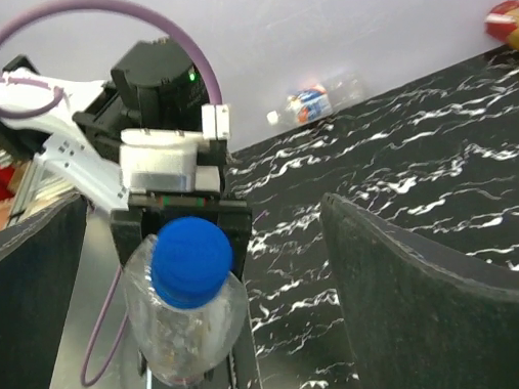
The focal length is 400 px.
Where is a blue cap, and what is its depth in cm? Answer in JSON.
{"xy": [192, 253], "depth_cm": 14.7}
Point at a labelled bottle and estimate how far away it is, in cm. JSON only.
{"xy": [186, 301], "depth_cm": 14.5}
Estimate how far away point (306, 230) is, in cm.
65.9
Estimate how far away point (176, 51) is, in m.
0.29
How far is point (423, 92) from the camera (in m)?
0.76
